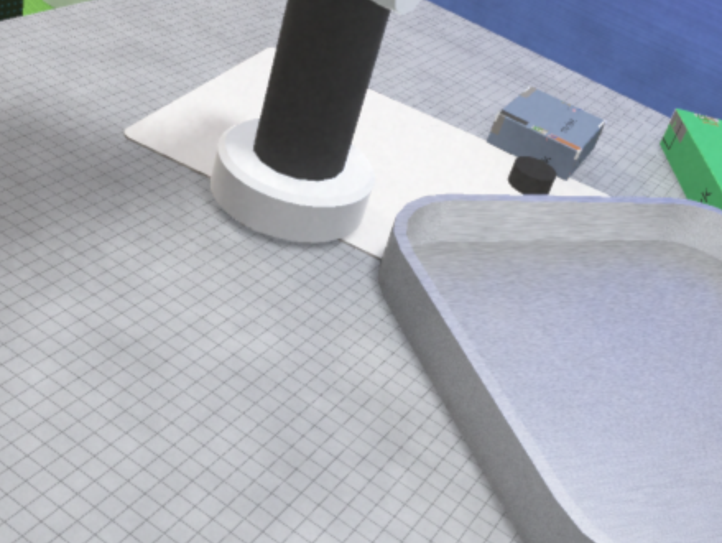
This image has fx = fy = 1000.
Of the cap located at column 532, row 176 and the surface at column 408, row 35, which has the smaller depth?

the cap located at column 532, row 176

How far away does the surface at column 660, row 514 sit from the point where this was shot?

approximately 506 millimetres

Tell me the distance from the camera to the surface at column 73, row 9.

approximately 805 millimetres

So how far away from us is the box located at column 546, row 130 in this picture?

approximately 782 millimetres

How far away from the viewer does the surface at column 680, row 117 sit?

approximately 860 millimetres

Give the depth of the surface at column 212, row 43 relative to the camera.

approximately 822 millimetres

